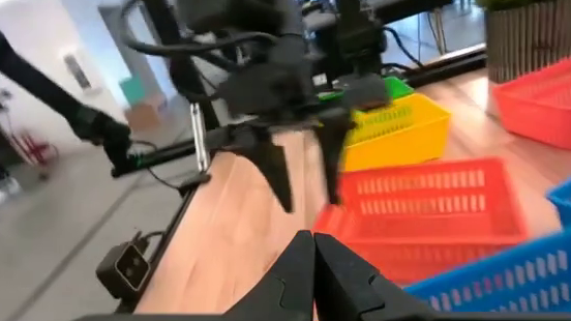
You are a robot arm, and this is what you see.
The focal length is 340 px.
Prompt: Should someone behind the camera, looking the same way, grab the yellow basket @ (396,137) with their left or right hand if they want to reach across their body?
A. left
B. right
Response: A

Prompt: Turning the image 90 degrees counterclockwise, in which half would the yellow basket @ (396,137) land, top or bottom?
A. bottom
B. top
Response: B

